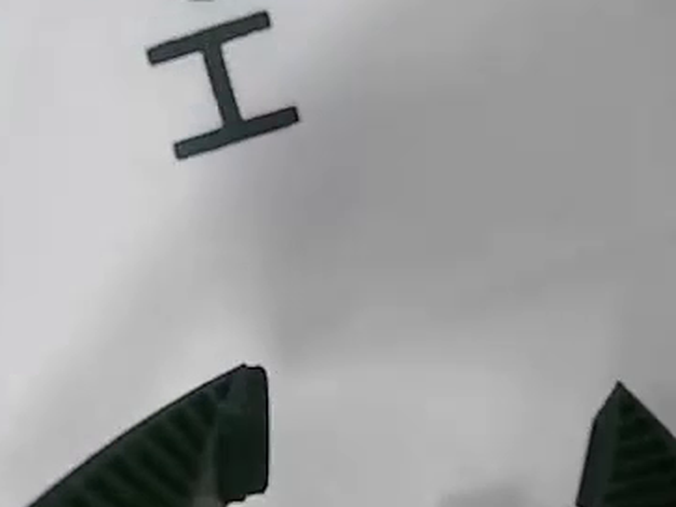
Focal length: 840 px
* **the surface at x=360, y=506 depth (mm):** 159
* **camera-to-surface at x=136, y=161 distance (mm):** 142
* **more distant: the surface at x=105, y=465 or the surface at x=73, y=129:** surface at x=73, y=129
